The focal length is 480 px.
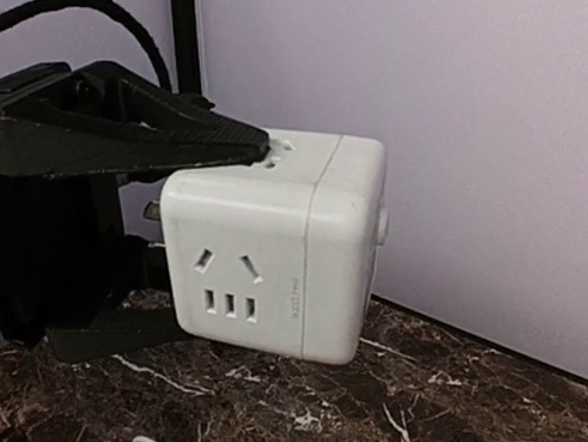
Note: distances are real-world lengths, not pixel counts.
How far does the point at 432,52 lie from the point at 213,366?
0.475m

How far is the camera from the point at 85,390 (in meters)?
0.534

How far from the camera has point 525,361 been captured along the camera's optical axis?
58.3 cm

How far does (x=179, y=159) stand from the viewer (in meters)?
0.132

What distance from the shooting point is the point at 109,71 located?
155 millimetres

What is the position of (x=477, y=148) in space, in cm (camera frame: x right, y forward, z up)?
(22.8, 56.4, 8.8)

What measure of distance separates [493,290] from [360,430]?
264 millimetres

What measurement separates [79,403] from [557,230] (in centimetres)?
61.7

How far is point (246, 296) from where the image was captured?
13.3cm

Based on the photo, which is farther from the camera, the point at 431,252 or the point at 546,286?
the point at 431,252

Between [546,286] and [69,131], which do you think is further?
[546,286]

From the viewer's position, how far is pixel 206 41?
0.770 meters

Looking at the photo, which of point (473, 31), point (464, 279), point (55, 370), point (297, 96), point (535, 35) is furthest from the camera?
point (297, 96)

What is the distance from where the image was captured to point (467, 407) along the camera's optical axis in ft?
1.711

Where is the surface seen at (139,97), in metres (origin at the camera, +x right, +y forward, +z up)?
(-0.051, 0.153, 0.042)

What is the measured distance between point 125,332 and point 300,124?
0.588 m

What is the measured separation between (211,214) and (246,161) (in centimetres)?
2.2

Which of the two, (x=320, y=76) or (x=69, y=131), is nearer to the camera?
(x=69, y=131)

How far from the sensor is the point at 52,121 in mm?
121

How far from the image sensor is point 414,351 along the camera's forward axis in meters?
0.612

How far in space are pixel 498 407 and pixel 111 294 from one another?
0.502 metres

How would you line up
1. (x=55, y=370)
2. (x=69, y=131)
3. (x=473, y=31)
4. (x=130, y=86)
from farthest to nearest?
(x=55, y=370) > (x=473, y=31) > (x=130, y=86) > (x=69, y=131)

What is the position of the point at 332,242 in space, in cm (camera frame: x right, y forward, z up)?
(1.0, 12.0, -0.5)
